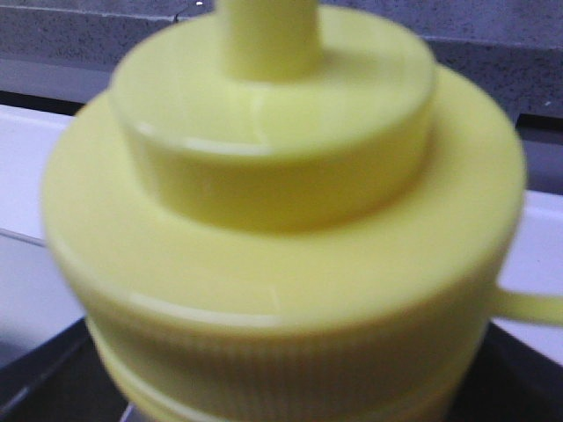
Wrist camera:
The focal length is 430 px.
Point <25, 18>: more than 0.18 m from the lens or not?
Yep.
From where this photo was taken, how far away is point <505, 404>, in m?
0.076
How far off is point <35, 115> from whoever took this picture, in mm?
403
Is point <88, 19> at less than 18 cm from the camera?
Nope.
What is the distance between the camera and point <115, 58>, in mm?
334
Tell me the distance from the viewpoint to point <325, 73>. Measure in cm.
5.1
